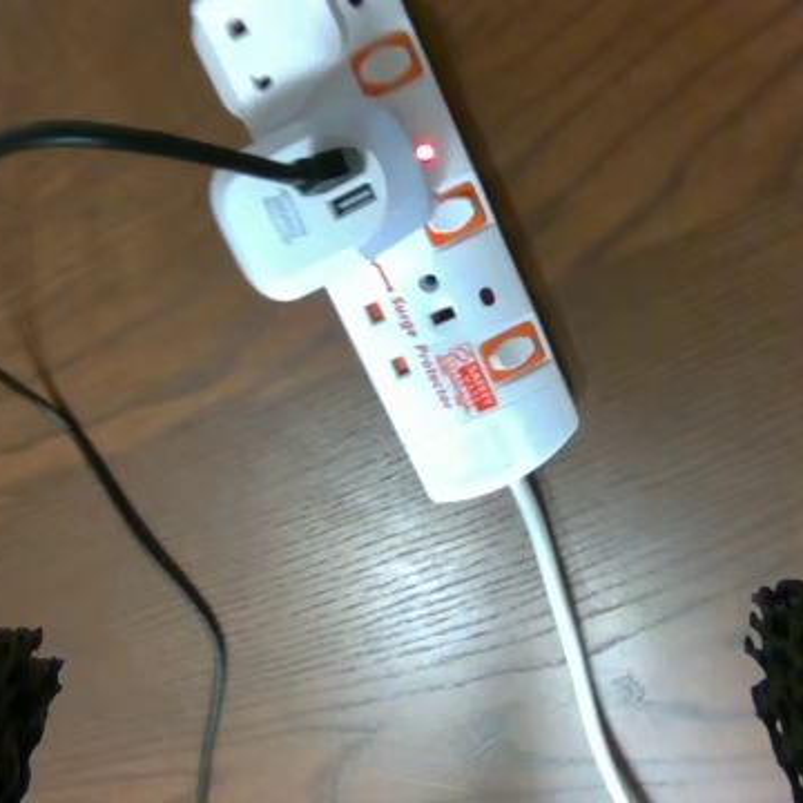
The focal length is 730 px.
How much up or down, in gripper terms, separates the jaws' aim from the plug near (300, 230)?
24 millimetres up.
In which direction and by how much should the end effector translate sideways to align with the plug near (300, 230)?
23 millimetres left.
